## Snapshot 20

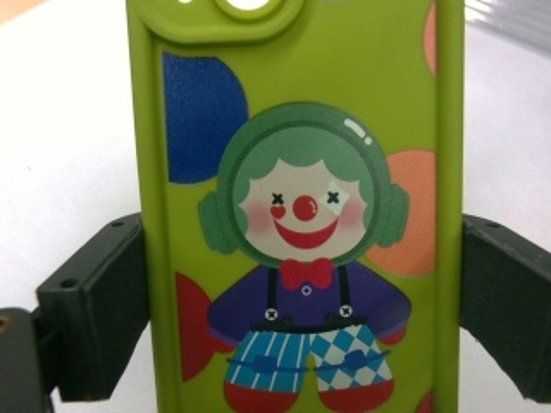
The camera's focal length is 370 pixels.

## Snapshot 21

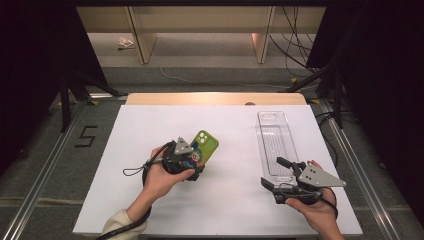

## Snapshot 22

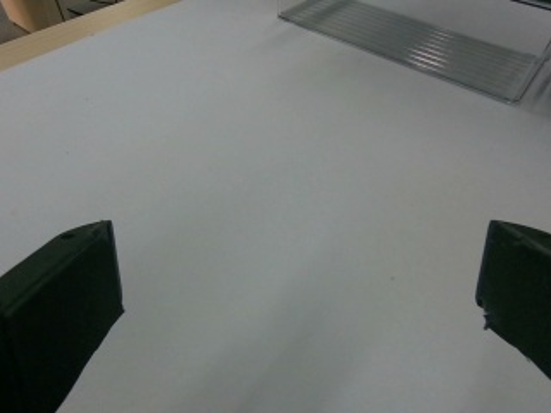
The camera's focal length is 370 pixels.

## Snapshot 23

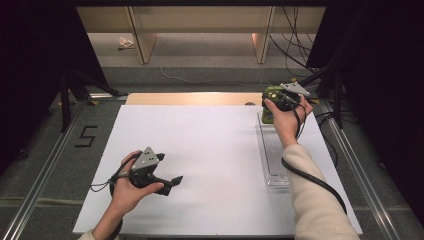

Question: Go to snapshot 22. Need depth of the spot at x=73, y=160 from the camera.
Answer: 247 mm

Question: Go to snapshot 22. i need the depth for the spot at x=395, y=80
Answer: 331 mm

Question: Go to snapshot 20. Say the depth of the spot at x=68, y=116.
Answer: 223 mm

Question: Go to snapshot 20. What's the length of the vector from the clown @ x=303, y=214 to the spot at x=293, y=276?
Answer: 13 mm

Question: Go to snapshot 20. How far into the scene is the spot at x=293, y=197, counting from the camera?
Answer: 74 mm

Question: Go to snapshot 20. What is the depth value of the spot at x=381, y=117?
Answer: 73 mm

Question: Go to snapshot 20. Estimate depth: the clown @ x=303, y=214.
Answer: 75 mm

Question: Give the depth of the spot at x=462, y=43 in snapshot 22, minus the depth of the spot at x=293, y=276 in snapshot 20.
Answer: 301 mm

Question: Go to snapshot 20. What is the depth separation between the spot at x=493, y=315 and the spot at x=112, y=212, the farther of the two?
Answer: 115 mm

